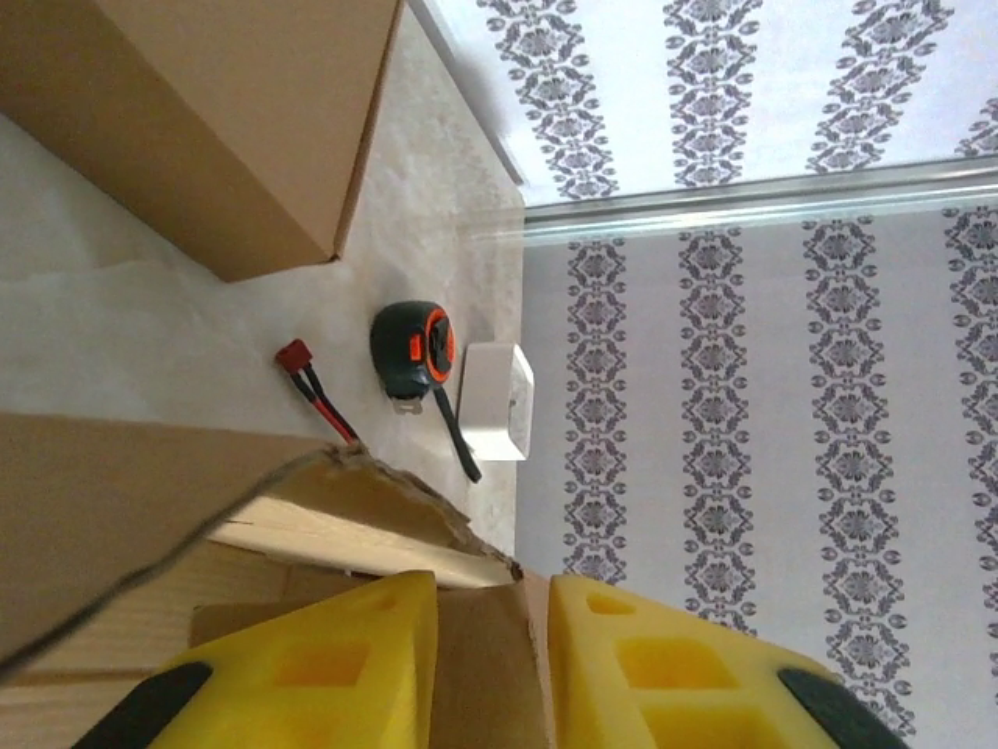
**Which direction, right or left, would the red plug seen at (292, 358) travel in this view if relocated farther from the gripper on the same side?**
left

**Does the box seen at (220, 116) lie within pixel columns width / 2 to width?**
no

